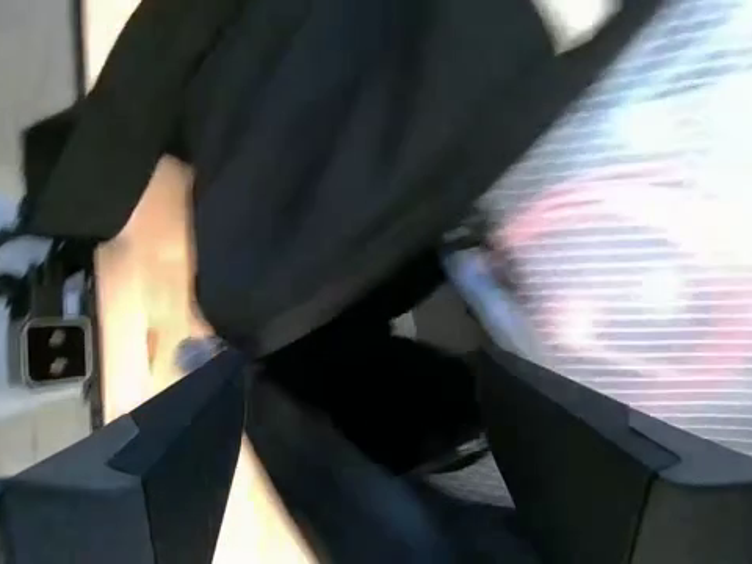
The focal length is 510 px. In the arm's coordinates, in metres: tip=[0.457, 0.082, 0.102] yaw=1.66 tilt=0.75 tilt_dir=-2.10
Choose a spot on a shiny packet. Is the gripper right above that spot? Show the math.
Shiny packet: pixel (694, 235)
Spot straight below the gripper: (513, 342)
Offset right in the picture ≈ 0.058 m
Offset up in the picture ≈ 0.036 m
Picture right, in the arm's axes = (cos(yaw), sin(yaw)) = (cos(1.66), sin(1.66)) = (-0.089, 0.996)
Picture up, in the arm's axes = (-sin(yaw), cos(yaw)) = (-0.996, -0.089)
Move = offset right · picture right + offset up · picture up = 0.058 · (-0.089, 0.996) + 0.036 · (-0.996, -0.089) = (-0.041, 0.055) m
New position = tip + move = (0.457, 0.082) + (-0.041, 0.055) = (0.416, 0.137) m
Length of the move = √((-0.041)² + 0.055²) = 0.069 m
Lined up (within 0.02 m)? 0.069 ≥ 0.02, so no
